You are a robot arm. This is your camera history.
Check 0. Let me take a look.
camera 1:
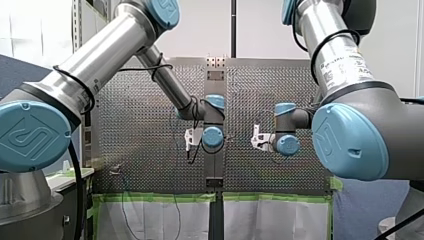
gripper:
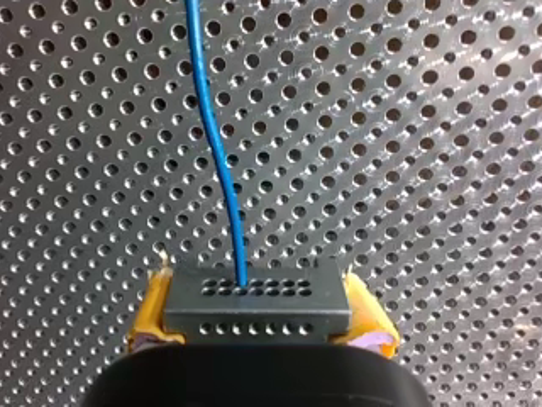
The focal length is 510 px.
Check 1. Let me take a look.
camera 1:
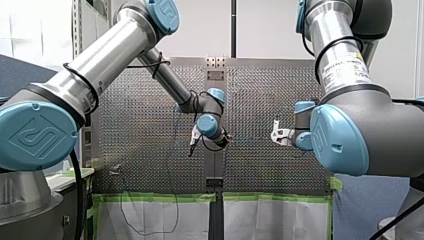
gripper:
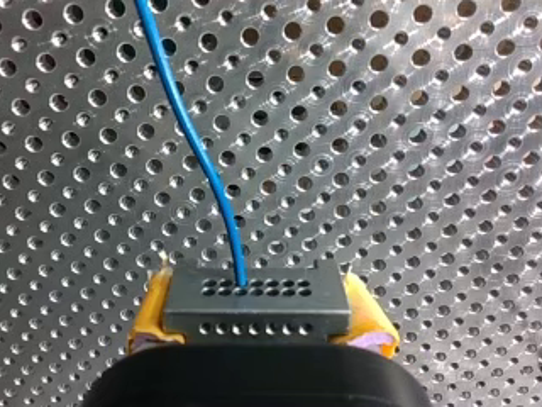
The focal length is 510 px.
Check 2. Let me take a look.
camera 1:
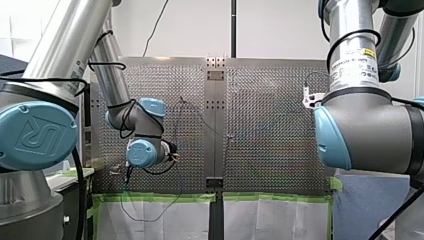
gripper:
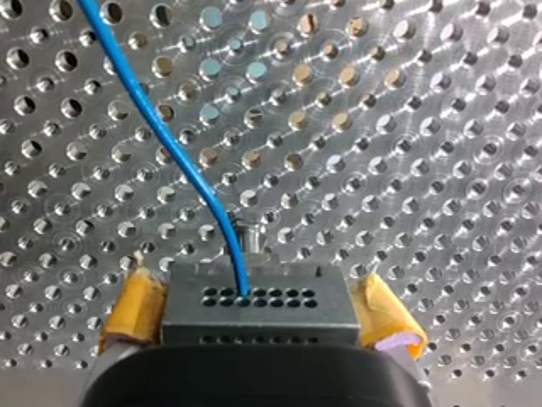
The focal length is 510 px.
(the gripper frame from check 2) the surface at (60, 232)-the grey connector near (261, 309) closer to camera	grey connector near (261, 309)
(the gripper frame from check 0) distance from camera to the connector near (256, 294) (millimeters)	116
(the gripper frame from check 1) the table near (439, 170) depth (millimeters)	281
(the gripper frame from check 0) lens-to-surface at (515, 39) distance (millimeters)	290
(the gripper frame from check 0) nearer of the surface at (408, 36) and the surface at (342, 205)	surface at (408, 36)
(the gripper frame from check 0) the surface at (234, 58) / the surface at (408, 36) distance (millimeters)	99
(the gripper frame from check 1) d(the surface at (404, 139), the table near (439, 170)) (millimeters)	28
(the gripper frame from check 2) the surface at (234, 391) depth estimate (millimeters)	81
